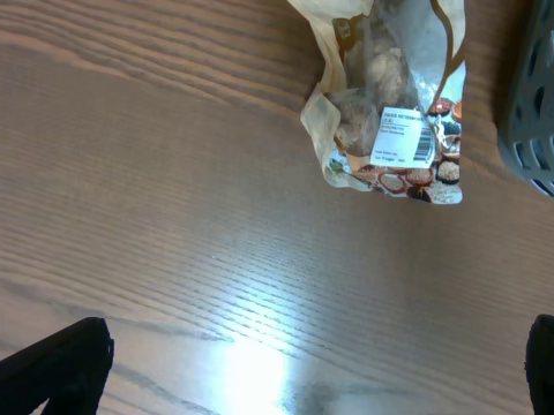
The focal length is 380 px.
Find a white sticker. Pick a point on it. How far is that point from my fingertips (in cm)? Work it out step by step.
Where the fingertips would meet: at (285, 339), depth ≈ 9.5 cm
White sticker: at (405, 140), depth ≈ 26.0 cm
Ahead = object depth - fingertip depth = 26.0 - 9.5 = 16.5 cm
Right of the fingertips ≈ 8.2 cm
Down from the fingertips ≈ -8.0 cm
Distance = sqrt(ahead^2 + right^2 + down^2) = sqrt(16.5^2 + 8.2^2 + (-8.0)^2) = 20.1 cm
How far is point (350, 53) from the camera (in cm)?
25.4
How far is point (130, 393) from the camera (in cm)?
31.1
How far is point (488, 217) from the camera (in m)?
0.288
